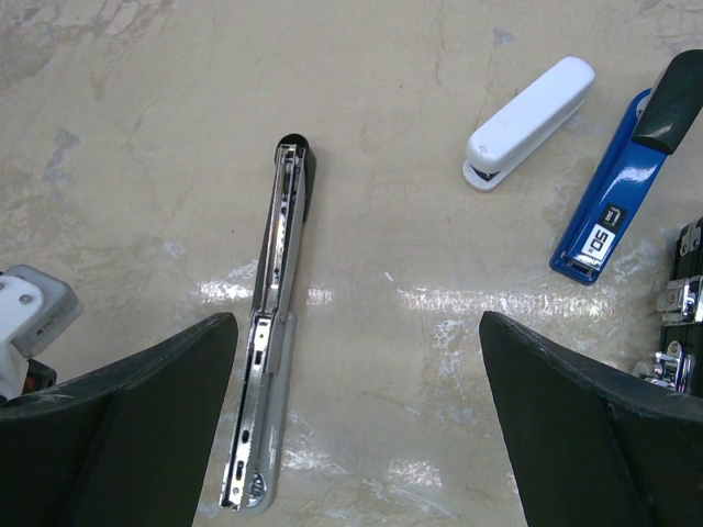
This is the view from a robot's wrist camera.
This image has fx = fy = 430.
[INFO] which nearer the spot at (133, 242) vs the spot at (382, 484): spot at (382, 484)
[INFO] lens-to-spot at (258, 405) distance (inches): 12
[INFO] depth to the spot at (412, 299) (inches): 13
[INFO] camera range to the spot at (314, 273) (inches): 14
[INFO] the spot at (118, 242) ↔ the spot at (395, 256) distance (inches): 10
[INFO] closer to camera (the spot at (118, 242) vs the spot at (395, 256)): spot at (395, 256)
